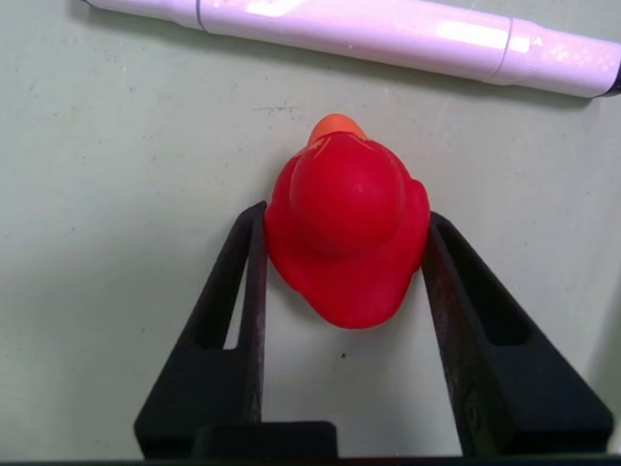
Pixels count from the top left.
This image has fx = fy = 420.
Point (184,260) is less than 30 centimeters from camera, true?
yep
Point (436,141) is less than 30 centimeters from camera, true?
yep
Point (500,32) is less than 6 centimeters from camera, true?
nope
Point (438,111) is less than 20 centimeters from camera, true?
yep
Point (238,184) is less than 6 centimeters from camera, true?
nope
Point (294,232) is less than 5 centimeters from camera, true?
nope
